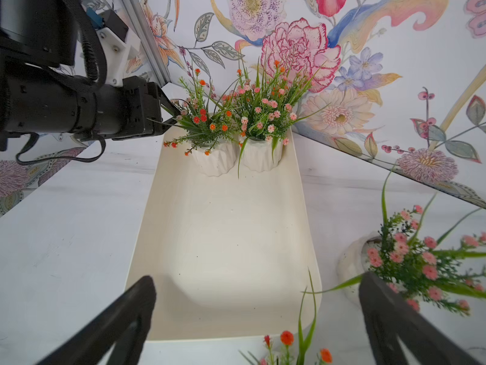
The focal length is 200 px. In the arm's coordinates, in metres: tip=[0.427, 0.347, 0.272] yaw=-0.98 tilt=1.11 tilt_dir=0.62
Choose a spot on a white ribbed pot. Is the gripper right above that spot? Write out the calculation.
White ribbed pot: pixel (215, 164)
Where the gripper would land: (264, 325)
Error right in the image ≈ -0.091 m
Error up in the image ≈ 0.244 m
Image right, in the arm's axes = (cos(yaw), sin(yaw)) = (cos(-0.98), sin(-0.98)) = (0.557, -0.830)
Image up, in the arm's axes = (-sin(yaw), cos(yaw)) = (0.830, 0.557)
Move = error right × image right + error up × image up = -0.091 × (0.557, -0.830) + 0.244 × (0.830, 0.557) = (0.152, 0.211) m
New position = tip + move = (0.427, 0.347) + (0.152, 0.211) = (0.579, 0.558) m
Distance to move = √(0.152² + 0.211²) = 0.260 m
Lined up (within 0.02 m)? 0.260 ≥ 0.02, so no
